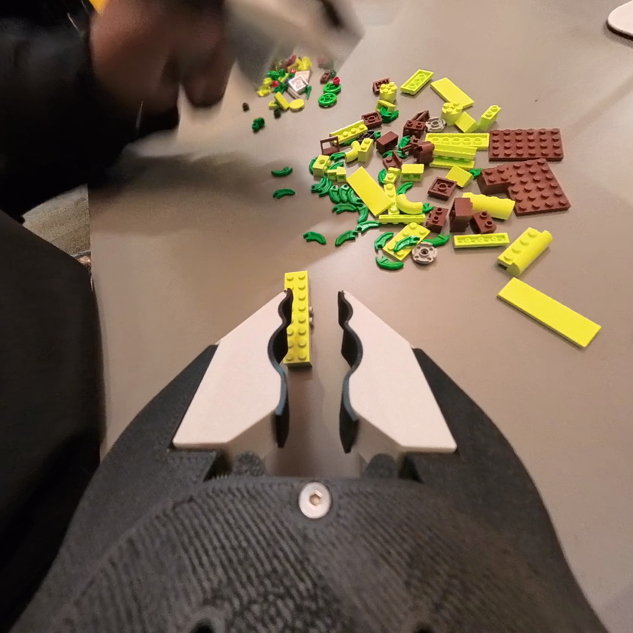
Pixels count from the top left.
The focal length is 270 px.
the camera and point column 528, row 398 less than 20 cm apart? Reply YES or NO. YES.
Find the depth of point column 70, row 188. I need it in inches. Approx. 11 in.
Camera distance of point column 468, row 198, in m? Approx. 0.18 m.
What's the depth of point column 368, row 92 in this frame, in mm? Approx. 272 mm.
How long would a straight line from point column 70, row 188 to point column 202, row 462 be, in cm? Approx. 36 cm.
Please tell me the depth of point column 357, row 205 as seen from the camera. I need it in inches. Approx. 8 in.
